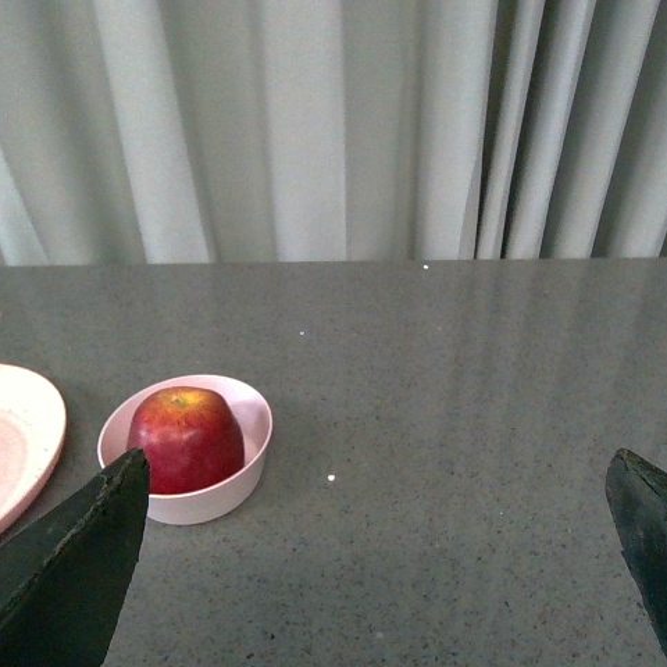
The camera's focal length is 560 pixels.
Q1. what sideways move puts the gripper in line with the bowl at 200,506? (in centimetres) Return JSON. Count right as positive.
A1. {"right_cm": -9.3}

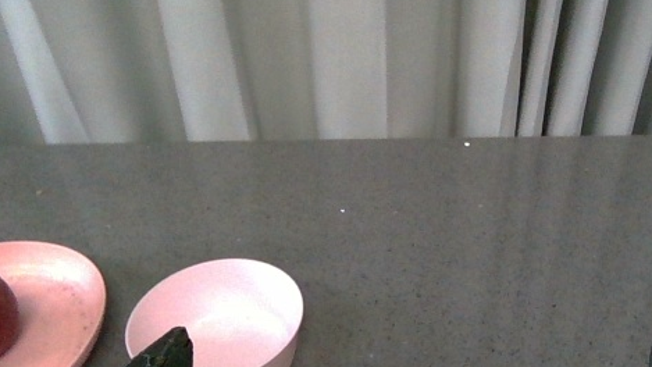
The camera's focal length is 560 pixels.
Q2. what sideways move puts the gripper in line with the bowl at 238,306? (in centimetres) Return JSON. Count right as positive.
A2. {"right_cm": -12.1}

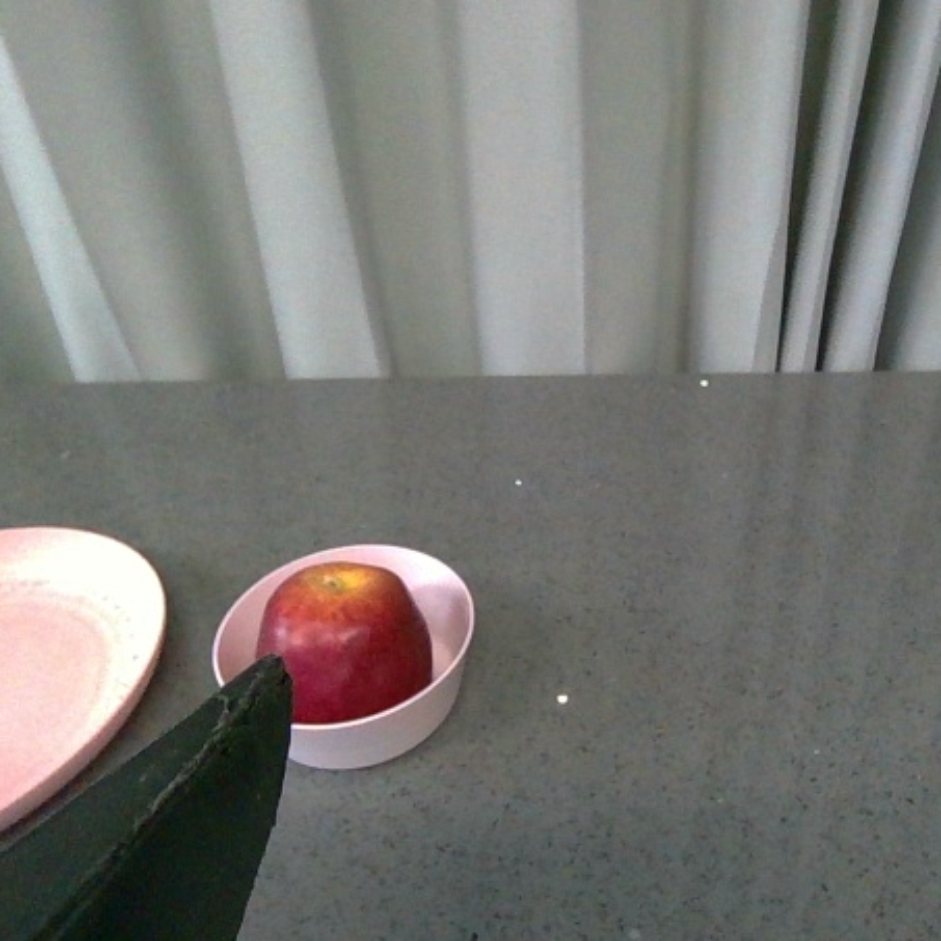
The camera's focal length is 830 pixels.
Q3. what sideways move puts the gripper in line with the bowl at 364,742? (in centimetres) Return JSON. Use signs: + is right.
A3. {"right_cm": -9.5}

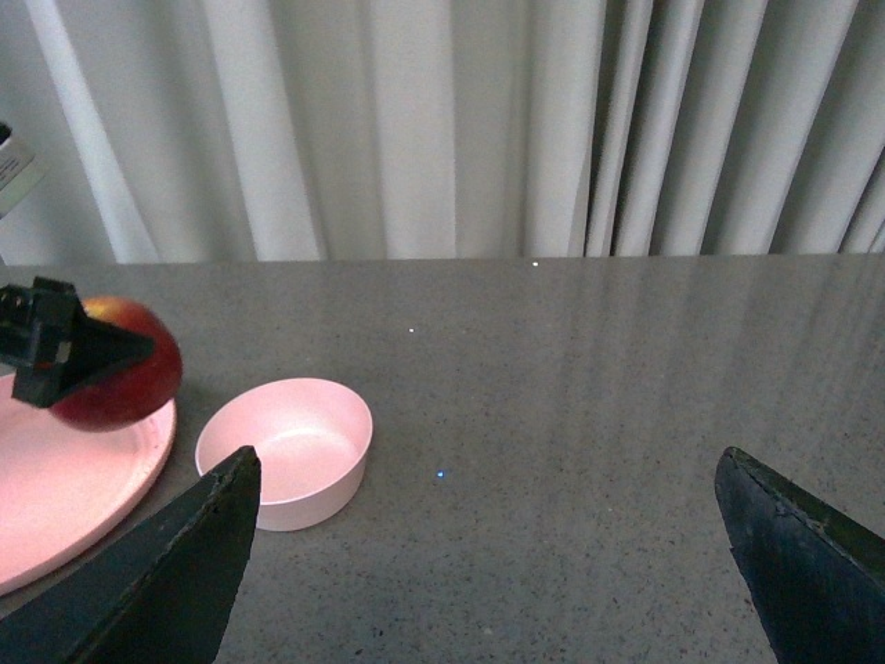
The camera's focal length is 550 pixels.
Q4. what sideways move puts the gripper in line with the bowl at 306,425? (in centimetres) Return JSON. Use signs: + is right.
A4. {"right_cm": -12.1}

